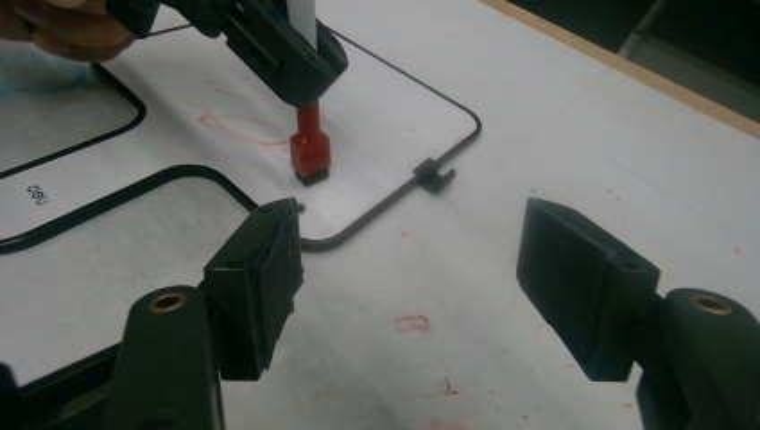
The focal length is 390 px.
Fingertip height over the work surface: 5.8 centimeters
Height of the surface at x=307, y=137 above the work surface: 2.9 centimeters
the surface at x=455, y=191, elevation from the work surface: 0.0 centimeters
